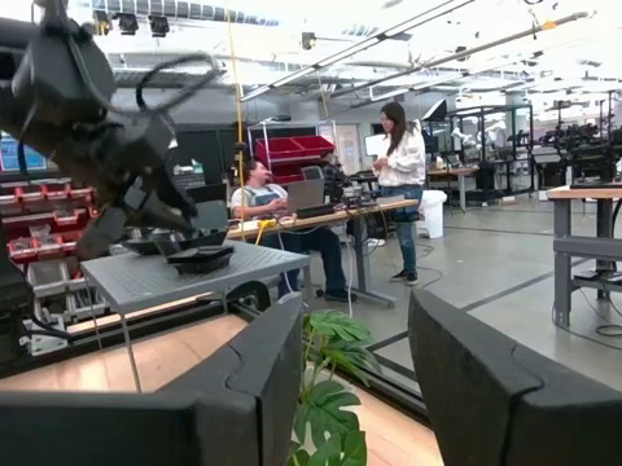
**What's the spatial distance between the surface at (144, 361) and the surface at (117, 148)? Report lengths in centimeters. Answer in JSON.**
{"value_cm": 36.2}

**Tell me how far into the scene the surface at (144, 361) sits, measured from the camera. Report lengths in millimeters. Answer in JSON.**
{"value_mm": 623}

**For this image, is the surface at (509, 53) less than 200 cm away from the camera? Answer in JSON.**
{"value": false}

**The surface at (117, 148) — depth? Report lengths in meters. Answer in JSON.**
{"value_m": 0.394}

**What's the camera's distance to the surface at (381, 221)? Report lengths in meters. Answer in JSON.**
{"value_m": 3.539}

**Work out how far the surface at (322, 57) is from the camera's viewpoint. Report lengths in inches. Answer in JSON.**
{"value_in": 184.7}

